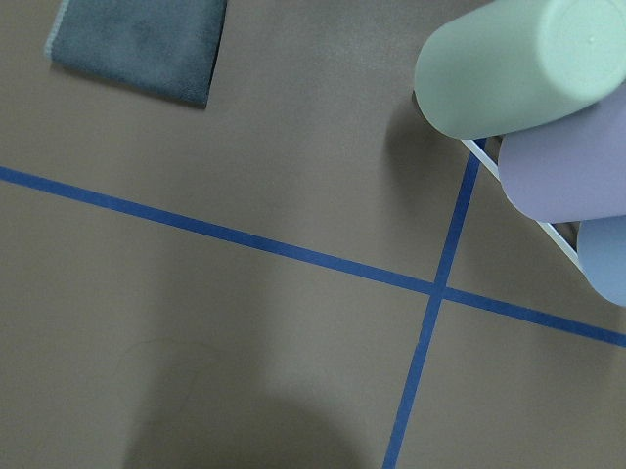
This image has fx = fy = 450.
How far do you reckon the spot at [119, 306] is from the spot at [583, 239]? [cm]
34.2 centimeters
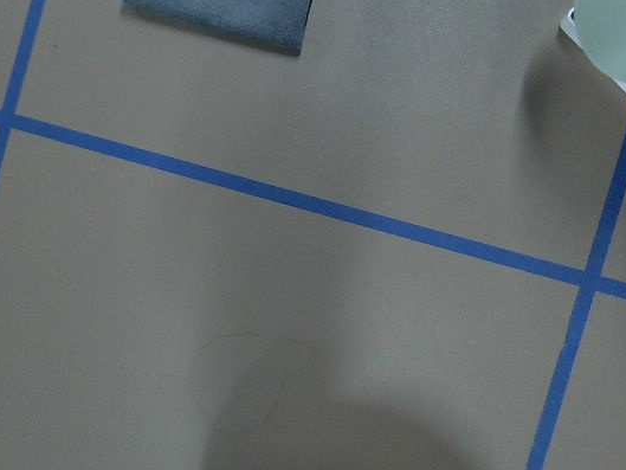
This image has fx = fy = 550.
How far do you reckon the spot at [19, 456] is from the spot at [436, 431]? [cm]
28.4 centimeters
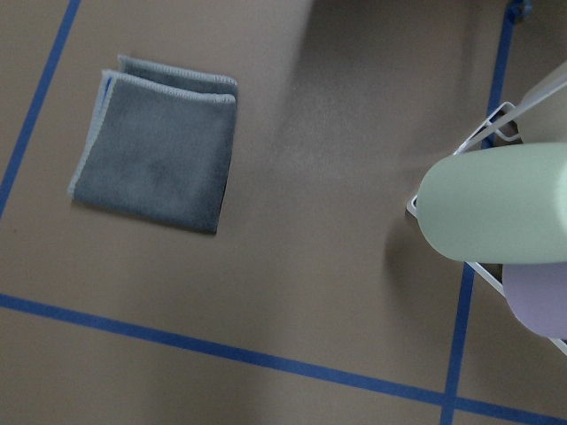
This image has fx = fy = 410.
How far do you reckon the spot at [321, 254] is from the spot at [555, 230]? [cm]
17.7 centimeters
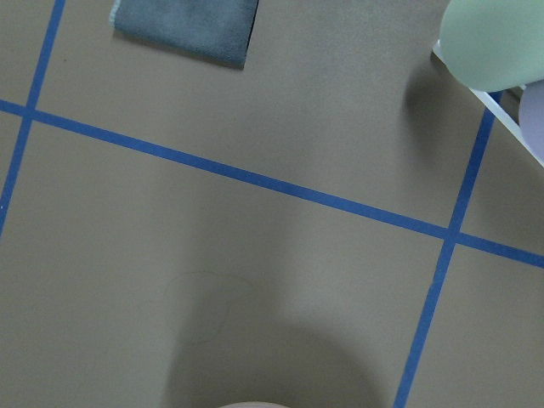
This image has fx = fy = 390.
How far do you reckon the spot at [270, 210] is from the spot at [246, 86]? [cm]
11.3 centimeters
